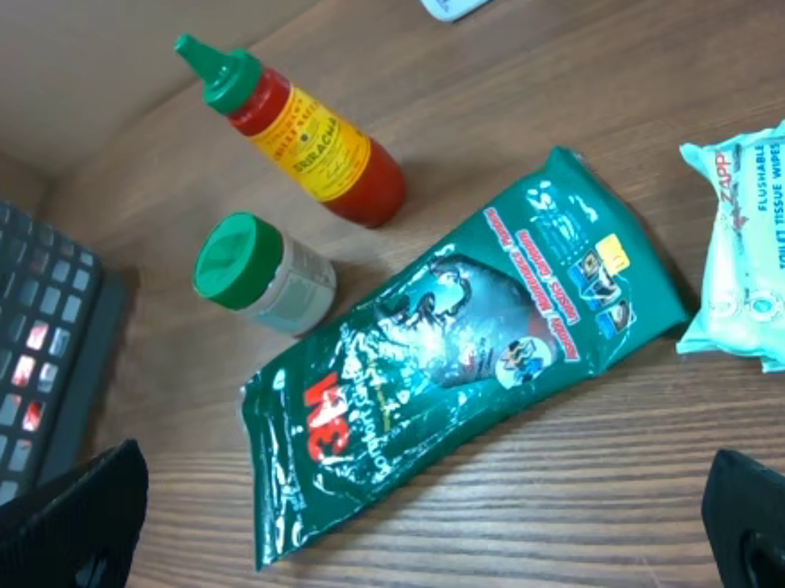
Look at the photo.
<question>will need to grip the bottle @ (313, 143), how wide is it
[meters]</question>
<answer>0.046 m or so.</answer>
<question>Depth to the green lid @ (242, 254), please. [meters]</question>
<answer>Its depth is about 0.380 m.</answer>
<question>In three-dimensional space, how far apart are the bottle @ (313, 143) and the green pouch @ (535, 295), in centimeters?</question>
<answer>Approximately 17.2 cm.</answer>
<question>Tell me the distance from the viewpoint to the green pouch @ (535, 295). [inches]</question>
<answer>That's 12.6 in.</answer>
